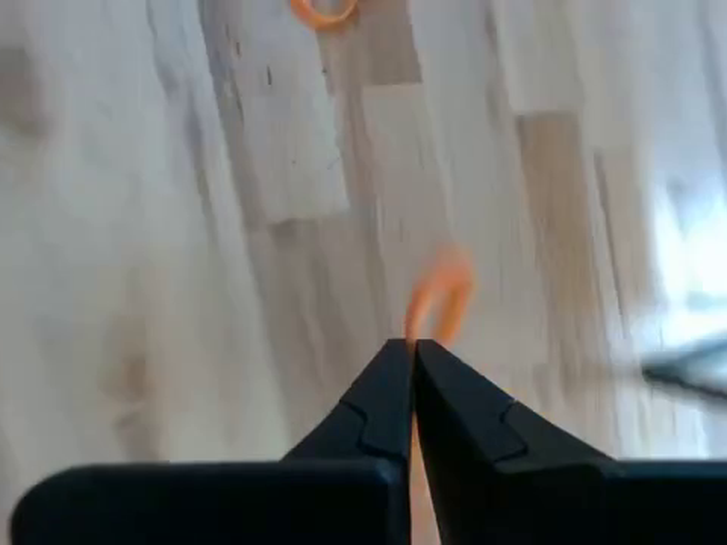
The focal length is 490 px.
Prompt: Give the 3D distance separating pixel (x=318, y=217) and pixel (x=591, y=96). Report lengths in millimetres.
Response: approximately 155 mm

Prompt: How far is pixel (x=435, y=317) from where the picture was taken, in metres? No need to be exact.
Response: approximately 0.22 m

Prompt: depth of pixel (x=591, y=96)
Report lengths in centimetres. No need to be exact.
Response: approximately 24 cm

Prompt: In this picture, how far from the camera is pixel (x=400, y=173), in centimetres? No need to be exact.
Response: approximately 21 cm

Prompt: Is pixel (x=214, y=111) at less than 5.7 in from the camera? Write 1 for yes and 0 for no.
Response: 0

